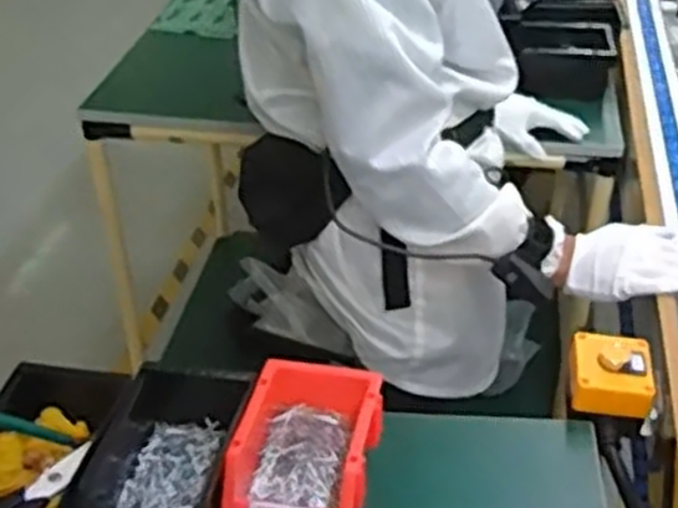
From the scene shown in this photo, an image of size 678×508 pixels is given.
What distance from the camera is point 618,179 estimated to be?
1.40 meters

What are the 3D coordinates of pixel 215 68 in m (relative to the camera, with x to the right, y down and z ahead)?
(-0.209, -0.315, 1.611)

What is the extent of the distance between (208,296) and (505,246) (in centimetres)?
128.3

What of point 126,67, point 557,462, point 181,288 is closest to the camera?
point 557,462

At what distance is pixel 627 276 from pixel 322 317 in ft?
3.25

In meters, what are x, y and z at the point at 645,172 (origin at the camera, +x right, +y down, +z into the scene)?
(0.436, -0.117, 1.291)

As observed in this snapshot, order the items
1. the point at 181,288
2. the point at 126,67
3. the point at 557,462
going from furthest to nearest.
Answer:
the point at 181,288 → the point at 126,67 → the point at 557,462

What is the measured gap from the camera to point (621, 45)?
1532 millimetres

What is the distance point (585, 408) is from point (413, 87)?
0.36 metres

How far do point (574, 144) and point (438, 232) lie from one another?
0.50 meters

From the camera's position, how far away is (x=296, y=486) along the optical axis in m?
0.78

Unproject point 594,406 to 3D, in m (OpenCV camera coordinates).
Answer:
(0.249, 0.149, 0.875)

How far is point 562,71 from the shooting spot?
1.49m

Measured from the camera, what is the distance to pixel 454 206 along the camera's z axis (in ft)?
3.23

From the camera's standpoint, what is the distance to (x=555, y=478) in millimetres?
824

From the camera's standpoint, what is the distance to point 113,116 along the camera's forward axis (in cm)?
149.1

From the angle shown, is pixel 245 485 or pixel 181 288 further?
pixel 181 288

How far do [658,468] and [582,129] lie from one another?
2.200 ft

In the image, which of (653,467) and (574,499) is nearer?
(574,499)

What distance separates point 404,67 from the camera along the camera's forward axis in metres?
0.90

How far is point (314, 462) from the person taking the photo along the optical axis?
0.79 meters

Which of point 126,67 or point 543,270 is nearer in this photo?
point 543,270

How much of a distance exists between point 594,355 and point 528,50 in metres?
0.72
